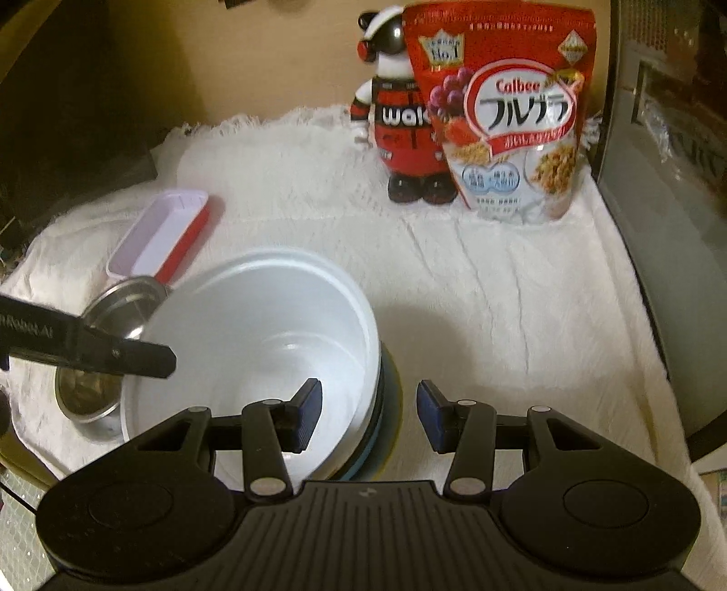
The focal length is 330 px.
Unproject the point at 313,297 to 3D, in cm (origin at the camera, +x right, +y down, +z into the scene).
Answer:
(-2.9, -0.6, 18.9)

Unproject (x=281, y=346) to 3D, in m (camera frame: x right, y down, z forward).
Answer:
(-0.051, 0.024, 0.202)

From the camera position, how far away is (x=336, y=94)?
1.362 feet

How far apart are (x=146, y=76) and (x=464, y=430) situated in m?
0.696

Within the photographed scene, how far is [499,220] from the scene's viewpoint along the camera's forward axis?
0.349 m

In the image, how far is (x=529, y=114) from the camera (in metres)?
0.275

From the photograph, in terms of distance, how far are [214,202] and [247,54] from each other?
0.238m

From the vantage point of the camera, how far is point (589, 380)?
0.223 meters

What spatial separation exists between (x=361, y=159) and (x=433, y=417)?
1.366ft

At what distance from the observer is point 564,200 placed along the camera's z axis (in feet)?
1.075

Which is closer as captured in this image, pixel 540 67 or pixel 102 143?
pixel 540 67

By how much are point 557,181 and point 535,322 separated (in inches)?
6.53

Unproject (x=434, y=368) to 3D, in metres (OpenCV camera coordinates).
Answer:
(0.055, 0.049, 0.263)

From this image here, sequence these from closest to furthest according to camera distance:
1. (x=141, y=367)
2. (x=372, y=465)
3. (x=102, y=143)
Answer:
1. (x=141, y=367)
2. (x=372, y=465)
3. (x=102, y=143)

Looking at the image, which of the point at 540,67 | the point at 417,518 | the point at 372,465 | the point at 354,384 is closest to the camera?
the point at 417,518

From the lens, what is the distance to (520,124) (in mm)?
278

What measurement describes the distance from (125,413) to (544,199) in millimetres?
405

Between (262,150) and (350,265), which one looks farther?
(262,150)

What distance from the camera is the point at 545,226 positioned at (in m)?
0.334

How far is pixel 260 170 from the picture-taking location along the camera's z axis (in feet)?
1.466

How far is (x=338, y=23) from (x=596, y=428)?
52.4 centimetres

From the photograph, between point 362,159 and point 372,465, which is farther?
point 362,159

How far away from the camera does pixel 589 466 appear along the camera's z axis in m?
0.055
